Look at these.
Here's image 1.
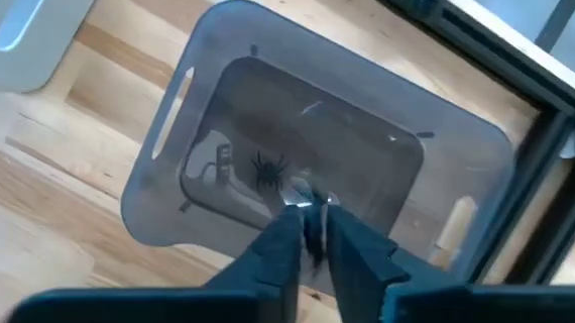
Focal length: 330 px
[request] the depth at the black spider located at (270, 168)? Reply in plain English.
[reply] 10.0 inches.
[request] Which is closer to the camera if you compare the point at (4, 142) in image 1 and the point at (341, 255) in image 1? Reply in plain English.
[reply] Closer: the point at (341, 255) in image 1
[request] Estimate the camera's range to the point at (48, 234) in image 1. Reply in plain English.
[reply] The depth is 9.6 inches.
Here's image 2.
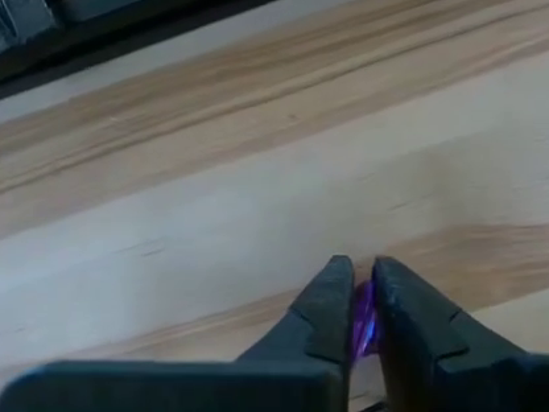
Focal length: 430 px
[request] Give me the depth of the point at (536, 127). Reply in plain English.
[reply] Roughly 3.5 inches from the viewpoint.
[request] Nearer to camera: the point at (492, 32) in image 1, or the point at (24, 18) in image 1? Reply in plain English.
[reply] That would be the point at (24, 18) in image 1.
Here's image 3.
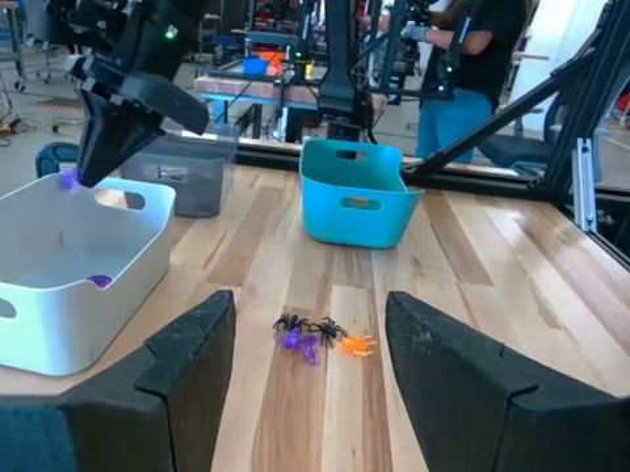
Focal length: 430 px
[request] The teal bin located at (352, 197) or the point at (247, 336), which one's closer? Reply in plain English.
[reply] The closer one is the point at (247, 336).
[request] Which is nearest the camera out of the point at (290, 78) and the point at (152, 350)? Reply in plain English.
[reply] Closer: the point at (152, 350)
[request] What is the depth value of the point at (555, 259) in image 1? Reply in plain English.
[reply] Around 10.8 inches.
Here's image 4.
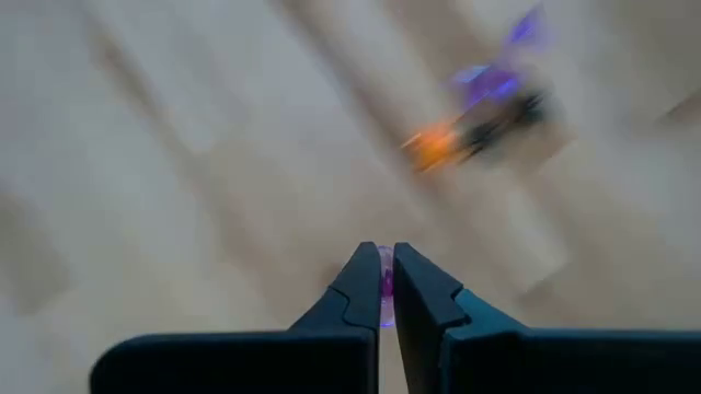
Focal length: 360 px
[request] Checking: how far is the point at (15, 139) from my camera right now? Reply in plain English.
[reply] The depth is 8.0 inches.
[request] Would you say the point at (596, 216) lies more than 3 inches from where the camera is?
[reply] Yes.
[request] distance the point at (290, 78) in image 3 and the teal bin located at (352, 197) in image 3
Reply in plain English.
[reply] About 56.8 inches apart.
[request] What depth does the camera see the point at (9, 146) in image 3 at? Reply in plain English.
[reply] Around 129.3 inches.
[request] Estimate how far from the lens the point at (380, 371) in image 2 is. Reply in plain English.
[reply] The depth is 3.8 inches.
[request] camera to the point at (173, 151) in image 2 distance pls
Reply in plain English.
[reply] Estimated at 4.1 inches.
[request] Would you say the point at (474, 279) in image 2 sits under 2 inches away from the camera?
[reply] No.
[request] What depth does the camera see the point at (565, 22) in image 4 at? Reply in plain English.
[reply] It's roughly 8.1 inches from the lens.
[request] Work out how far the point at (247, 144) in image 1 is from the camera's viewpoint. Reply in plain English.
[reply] About 9.9 inches from the camera.
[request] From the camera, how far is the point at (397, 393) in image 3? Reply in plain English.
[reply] I'd say 12.6 inches.
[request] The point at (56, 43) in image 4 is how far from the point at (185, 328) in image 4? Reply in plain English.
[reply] It comes to 7.3 inches.
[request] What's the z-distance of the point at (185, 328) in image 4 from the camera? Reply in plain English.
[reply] It's roughly 7.5 inches from the lens.
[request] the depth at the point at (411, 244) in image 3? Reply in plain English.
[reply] The point at (411, 244) in image 3 sits about 21.7 inches away.
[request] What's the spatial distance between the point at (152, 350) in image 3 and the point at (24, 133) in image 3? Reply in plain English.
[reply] Best guess: 176.5 inches.
